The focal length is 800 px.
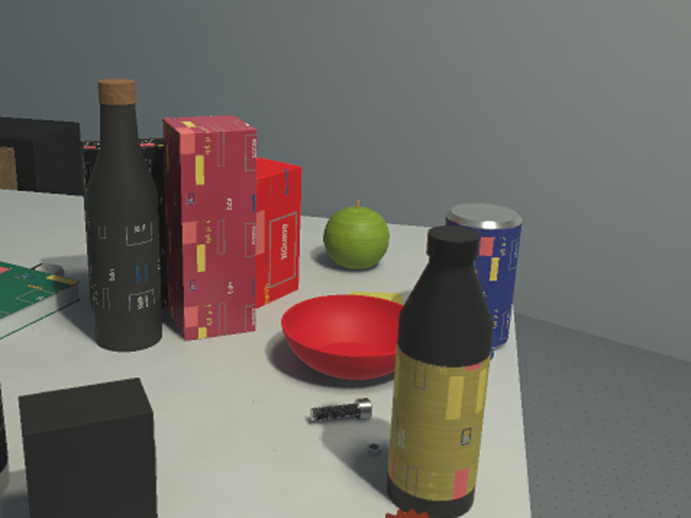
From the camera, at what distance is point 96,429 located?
439mm

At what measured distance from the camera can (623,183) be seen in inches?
108.54

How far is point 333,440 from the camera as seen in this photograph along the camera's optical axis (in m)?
0.581

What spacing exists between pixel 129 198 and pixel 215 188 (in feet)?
0.243

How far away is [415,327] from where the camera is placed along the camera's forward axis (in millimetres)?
469

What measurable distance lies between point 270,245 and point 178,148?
0.528 ft

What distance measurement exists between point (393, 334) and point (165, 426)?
0.738 feet

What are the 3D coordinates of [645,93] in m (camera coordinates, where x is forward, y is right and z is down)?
(2.639, 0.973, -0.540)

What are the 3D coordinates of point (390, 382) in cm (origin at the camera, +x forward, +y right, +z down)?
(66.5, 3.7, 10.2)

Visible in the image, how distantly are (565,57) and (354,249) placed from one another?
6.987ft

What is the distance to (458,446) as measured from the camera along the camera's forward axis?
19.21 inches

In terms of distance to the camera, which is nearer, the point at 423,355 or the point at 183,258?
the point at 423,355

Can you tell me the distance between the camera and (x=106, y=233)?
2.144 ft

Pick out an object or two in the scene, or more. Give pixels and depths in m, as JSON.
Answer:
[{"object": "bowl", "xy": [345, 334], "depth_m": 0.727}, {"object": "box", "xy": [89, 465], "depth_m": 0.445}]

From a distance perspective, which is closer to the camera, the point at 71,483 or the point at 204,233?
the point at 71,483

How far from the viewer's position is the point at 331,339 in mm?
720

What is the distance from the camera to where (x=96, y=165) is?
0.650 m
